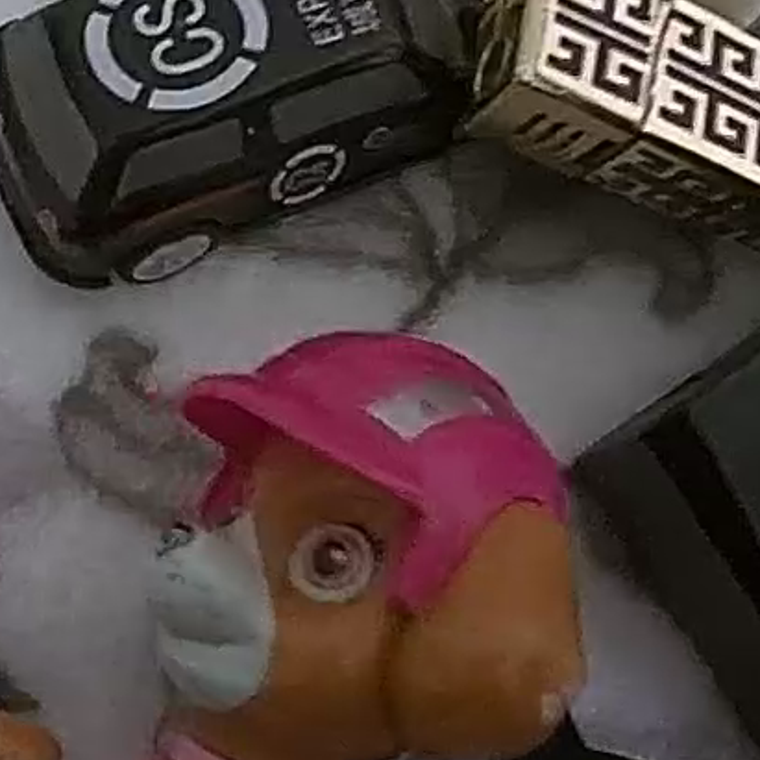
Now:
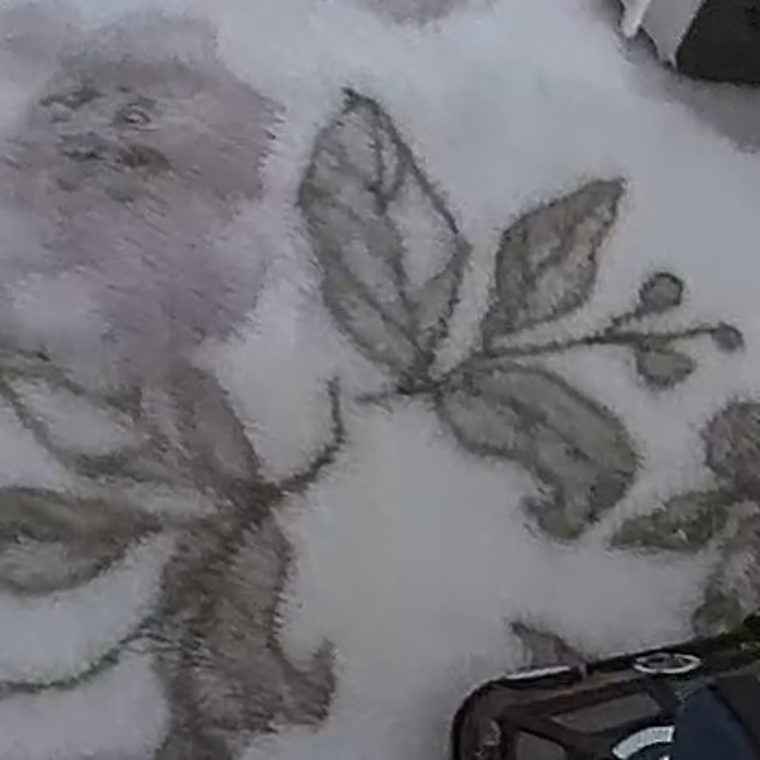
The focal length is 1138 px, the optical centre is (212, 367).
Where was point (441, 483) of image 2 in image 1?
out of view
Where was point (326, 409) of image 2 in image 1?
out of view
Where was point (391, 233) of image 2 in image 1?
out of view
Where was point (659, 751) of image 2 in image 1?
out of view
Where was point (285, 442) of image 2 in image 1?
out of view
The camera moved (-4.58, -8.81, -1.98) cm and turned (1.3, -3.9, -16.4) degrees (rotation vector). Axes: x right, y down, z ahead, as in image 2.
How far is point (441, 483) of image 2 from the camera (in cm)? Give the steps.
Same point in image 1: out of view, so can't triangulate
Depth by eye ≈ 17.6 cm
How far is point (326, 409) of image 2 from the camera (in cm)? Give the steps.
Same point in image 1: out of view, so can't triangulate
Depth by eye ≈ 17.9 cm
